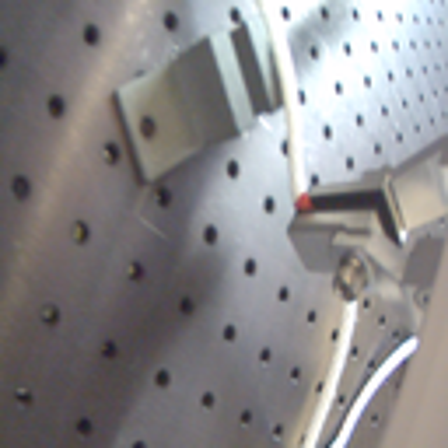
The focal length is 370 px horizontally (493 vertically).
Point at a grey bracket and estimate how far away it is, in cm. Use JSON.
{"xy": [215, 89], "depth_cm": 12.7}
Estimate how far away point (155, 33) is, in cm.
13.6
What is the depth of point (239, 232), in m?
0.16
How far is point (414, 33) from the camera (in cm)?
27.0
